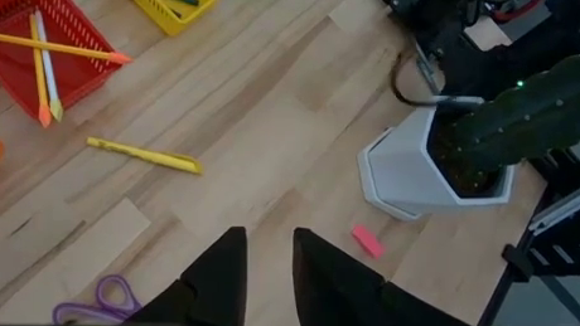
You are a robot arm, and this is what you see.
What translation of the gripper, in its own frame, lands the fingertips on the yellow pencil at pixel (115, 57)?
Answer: left: 5.5 inches / up: 1.2 inches / forward: 13.7 inches
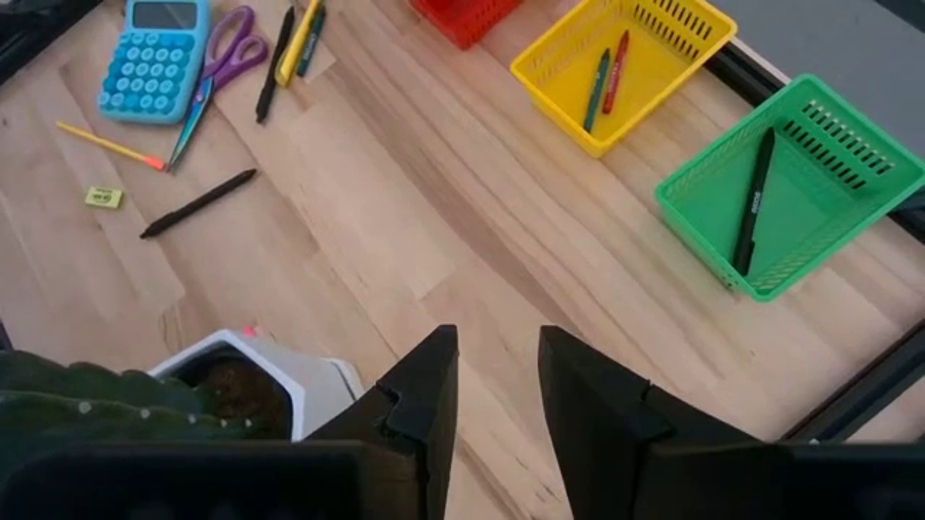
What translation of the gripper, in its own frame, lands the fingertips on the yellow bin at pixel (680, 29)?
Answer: right: 7.3 inches / up: 4.1 inches / forward: 14.5 inches
